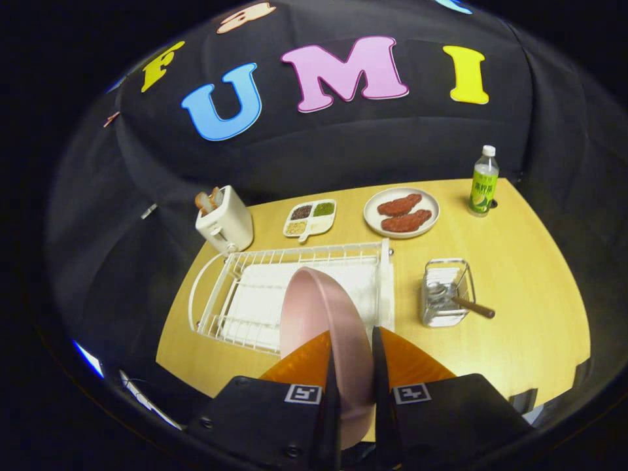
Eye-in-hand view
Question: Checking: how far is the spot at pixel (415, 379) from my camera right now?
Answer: about 6.5 centimetres

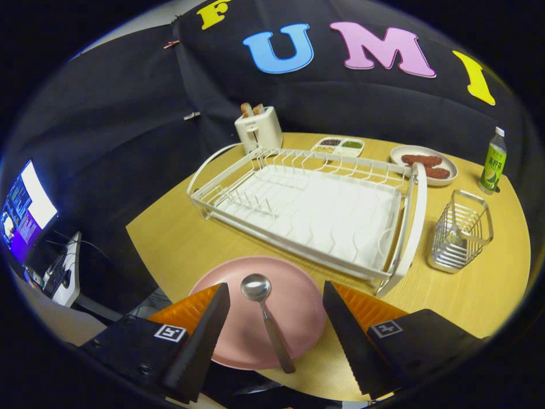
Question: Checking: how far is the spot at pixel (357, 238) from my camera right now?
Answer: about 28.6 centimetres

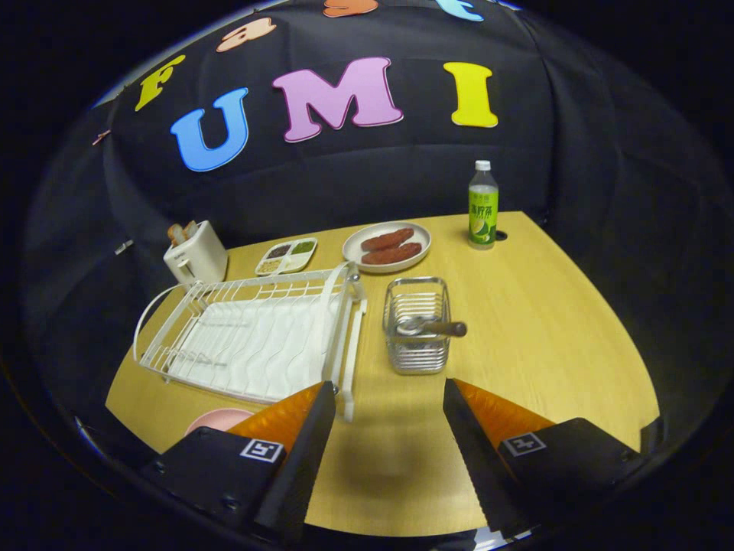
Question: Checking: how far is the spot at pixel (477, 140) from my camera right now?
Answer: about 60.2 centimetres

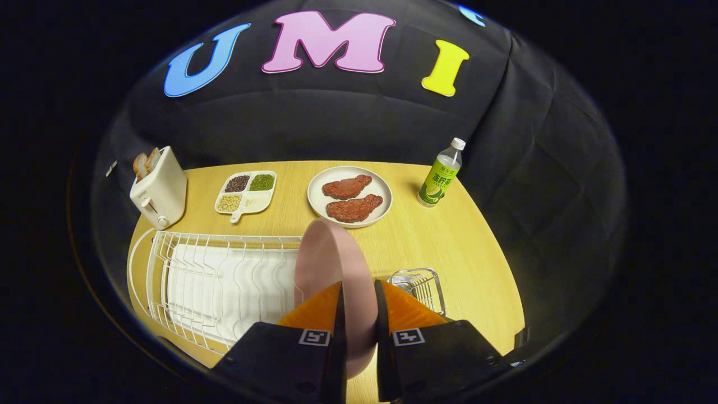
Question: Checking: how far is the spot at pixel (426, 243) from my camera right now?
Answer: about 38.8 centimetres

